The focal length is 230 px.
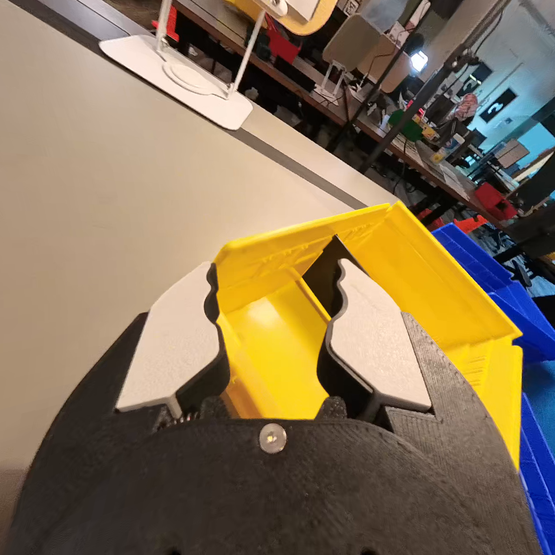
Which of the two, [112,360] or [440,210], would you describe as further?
[440,210]

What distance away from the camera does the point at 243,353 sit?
0.486 feet

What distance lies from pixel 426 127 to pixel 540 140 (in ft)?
18.89

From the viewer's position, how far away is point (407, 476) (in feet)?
0.15

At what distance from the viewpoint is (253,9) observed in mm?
1405

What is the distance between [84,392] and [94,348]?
13.1 cm

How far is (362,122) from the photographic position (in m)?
1.42

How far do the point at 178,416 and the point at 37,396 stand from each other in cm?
14.4

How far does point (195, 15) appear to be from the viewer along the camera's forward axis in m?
1.18

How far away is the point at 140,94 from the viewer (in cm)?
34.1

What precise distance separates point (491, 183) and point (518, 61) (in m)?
3.01

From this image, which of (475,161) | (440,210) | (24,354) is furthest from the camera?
(475,161)

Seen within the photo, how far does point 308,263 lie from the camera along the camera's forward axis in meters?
0.25

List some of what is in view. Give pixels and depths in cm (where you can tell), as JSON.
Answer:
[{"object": "black divider", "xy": [318, 276], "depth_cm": 26.4}, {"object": "yellow bin", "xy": [390, 285]}]

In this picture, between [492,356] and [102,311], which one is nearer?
[102,311]

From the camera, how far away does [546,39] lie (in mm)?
4425

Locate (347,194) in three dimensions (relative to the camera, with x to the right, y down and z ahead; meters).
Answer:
(0.150, -0.179, 0.500)

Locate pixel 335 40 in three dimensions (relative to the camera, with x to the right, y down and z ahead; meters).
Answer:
(0.315, -1.284, 1.259)
